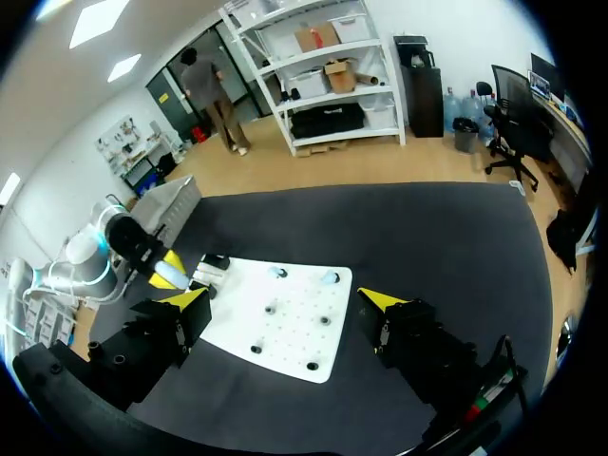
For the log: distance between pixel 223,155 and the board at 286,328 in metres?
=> 3.09 metres
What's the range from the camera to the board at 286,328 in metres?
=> 0.24 metres
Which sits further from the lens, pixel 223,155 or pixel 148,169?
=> pixel 148,169
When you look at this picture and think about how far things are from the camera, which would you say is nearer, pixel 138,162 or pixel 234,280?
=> pixel 234,280
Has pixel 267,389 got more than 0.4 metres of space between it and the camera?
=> no
